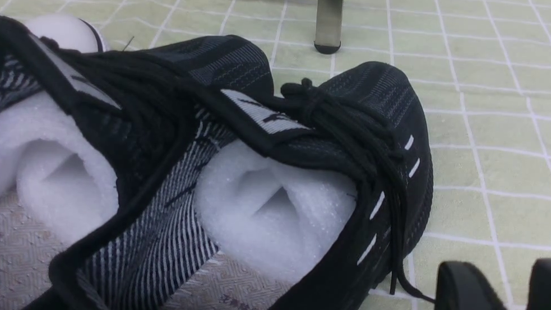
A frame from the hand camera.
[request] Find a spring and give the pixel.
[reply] not in view
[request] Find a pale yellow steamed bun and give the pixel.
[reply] not in the image
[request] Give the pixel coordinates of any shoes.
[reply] (221, 195)
